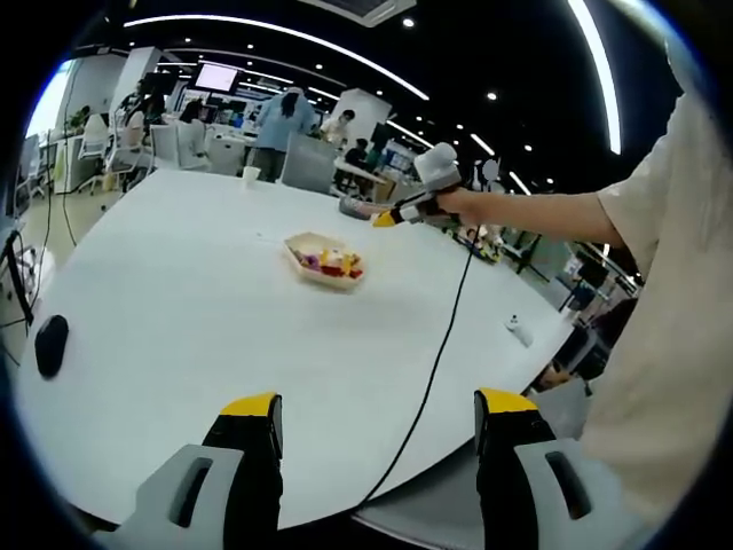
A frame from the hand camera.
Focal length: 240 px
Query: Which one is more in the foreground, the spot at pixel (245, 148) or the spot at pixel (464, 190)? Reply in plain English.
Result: The spot at pixel (464, 190) sits closer.
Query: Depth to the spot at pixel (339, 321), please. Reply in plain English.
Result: I'd say 17.2 in.
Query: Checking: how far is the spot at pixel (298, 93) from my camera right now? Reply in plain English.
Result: Its depth is about 68.4 in.
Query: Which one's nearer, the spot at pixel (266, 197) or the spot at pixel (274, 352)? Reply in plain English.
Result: Looks like the spot at pixel (274, 352).
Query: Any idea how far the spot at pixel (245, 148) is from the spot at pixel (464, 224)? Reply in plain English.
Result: Somewhere around 105.9 in.
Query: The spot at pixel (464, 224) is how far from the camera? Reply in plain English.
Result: The spot at pixel (464, 224) sits about 16.0 in away.
